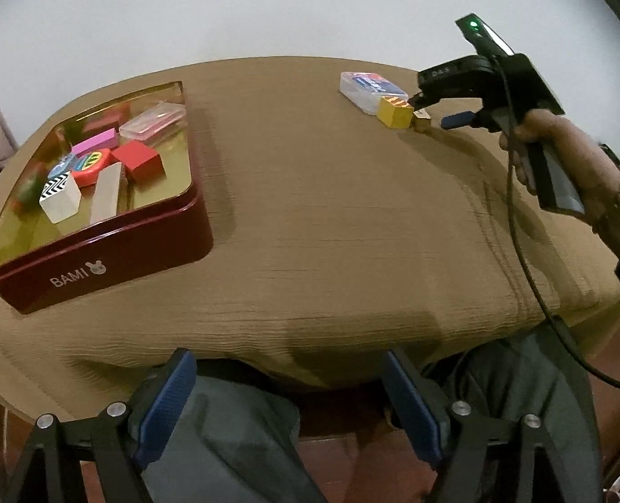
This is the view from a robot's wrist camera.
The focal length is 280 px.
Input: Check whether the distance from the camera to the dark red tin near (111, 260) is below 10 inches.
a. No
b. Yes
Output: b
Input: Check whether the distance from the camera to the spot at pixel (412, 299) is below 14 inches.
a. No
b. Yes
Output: b
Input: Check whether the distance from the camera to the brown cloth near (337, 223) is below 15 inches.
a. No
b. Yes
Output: b
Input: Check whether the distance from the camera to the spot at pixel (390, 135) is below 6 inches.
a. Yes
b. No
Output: b
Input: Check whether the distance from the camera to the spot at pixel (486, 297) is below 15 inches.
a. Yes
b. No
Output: a
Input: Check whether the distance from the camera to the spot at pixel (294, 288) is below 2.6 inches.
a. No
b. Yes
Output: a
